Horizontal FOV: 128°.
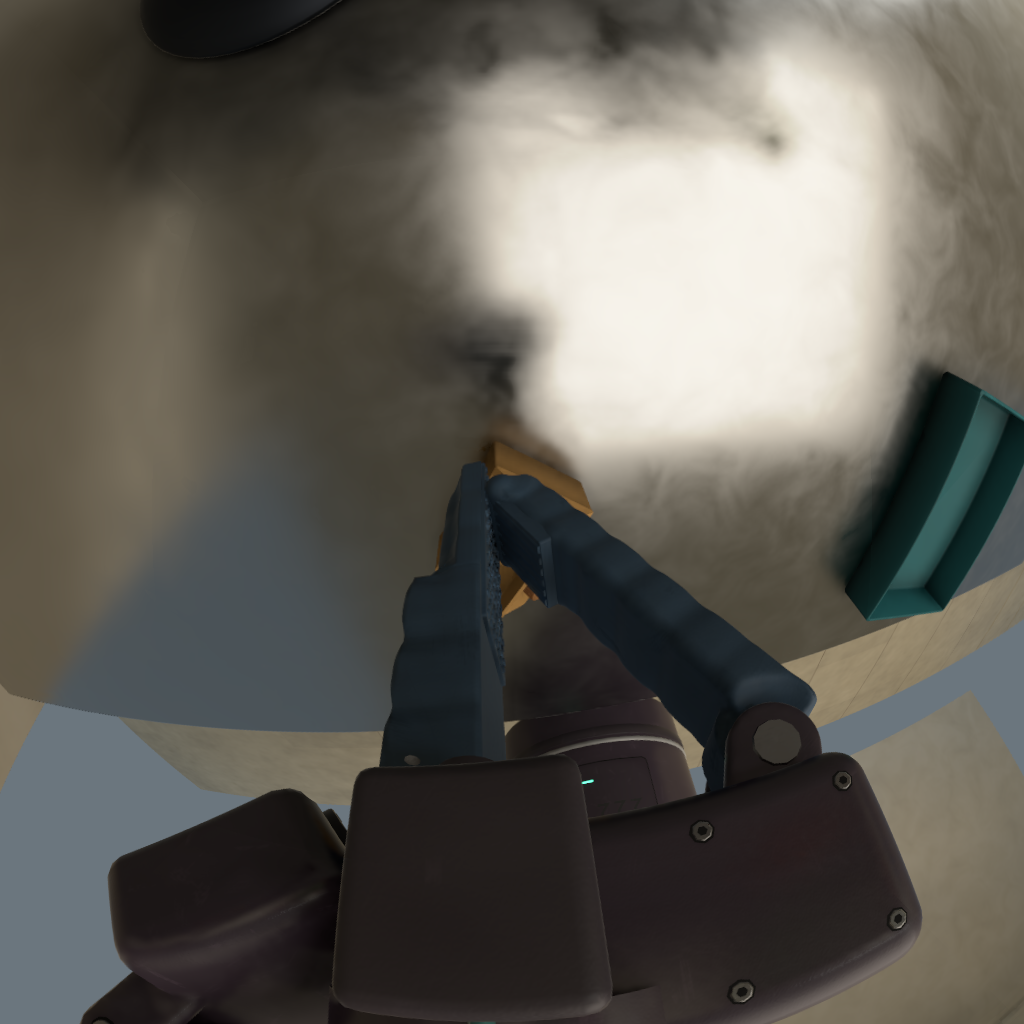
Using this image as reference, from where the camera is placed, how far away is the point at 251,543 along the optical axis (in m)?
0.33

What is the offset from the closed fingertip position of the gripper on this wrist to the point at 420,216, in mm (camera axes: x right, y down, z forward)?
(-43, -159, 15)

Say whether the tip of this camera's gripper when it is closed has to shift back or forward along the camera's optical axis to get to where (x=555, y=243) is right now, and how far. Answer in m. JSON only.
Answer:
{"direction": "forward", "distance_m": 0.028}

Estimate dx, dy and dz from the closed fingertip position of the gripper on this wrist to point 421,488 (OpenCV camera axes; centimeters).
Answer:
(-5.4, -0.9, 11.1)

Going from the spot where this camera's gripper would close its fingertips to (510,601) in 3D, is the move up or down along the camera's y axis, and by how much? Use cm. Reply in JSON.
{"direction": "down", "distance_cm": 5.8}

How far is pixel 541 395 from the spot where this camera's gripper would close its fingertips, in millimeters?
107

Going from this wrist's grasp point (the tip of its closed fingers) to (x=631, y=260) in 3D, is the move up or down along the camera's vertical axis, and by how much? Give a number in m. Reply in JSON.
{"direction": "up", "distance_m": 0.142}

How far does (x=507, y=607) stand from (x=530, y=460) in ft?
0.32

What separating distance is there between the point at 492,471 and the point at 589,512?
0.218 ft

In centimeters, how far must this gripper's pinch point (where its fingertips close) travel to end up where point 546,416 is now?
10.7

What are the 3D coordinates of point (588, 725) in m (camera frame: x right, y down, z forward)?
(0.104, 0.291, 0.572)

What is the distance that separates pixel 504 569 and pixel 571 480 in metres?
0.08

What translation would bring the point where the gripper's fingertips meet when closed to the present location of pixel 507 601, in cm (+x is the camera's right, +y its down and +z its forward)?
(0.6, 5.8, 5.4)

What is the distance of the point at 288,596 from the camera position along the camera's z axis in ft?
1.19

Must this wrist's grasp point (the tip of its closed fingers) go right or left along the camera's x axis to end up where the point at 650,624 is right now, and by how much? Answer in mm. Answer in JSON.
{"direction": "right", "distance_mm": 44}

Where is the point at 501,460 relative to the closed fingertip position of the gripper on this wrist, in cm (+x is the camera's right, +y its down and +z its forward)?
(0.2, -2.3, 7.1)

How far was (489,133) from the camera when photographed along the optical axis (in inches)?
7.61

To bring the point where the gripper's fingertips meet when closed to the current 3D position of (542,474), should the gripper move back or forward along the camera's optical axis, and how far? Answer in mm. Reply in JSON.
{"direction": "forward", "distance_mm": 84}

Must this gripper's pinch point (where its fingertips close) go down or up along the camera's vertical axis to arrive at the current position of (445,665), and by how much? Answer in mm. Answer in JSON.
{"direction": "down", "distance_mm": 43}

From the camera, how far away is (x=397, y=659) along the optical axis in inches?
4.19
